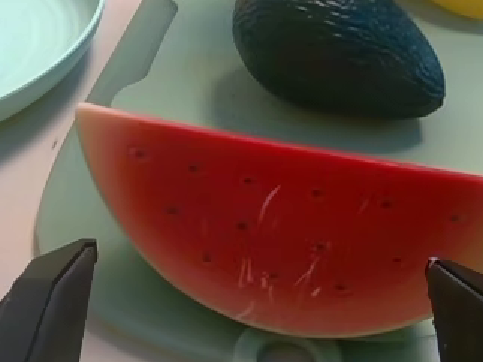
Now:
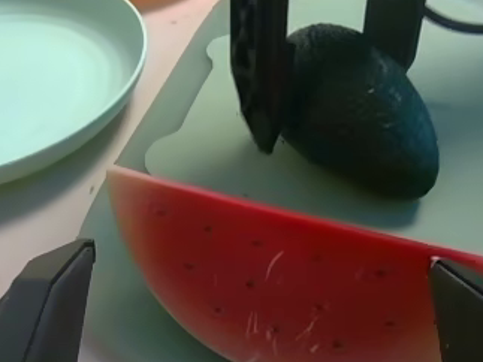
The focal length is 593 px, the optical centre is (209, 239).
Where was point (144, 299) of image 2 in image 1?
[120, 257]
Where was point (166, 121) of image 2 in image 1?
[131, 69]
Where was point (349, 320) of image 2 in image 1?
[353, 260]
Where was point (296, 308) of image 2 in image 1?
[295, 251]
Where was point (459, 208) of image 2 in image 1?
[446, 147]
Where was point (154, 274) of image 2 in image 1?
[135, 223]
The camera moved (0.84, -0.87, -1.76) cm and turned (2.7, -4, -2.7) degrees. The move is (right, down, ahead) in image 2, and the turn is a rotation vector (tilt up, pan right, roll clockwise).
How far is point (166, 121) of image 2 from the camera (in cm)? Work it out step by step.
In image 1: (131, 69)
Lens distortion: small
With the camera's turn undone = (131, 69) rotated by (-2.7, 4, 2.7) degrees = (181, 97)
Parallax in y = 97 - 121 = -24 px
Pixels from centre = 97 - 239 = -142 px
Depth = (focal length · move down - pixels from centre · move ahead) / parallax = (593 · (-0.87) - (-142) · (-1.76)) / (-24) = (-515.91 - 249.92) / (-24) = -765.83 / (-24) = 31.9 cm
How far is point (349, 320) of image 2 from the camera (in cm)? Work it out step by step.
In image 1: (353, 260)
Lens distortion: small
With the camera's turn undone = (353, 260) rotated by (-2.7, 4, 2.7) degrees = (396, 297)
Parallax in x = 396 - 349 = 47 px
Pixels from centre = 396 - 209 = 187 px
Depth = (focal length · move right - pixels from centre · move ahead) / parallax = (593 · 0.84 - 187 · (-1.76)) / 47 = (498.12 - (-329.12)) / 47 = 827.24 / 47 = 17.6 cm
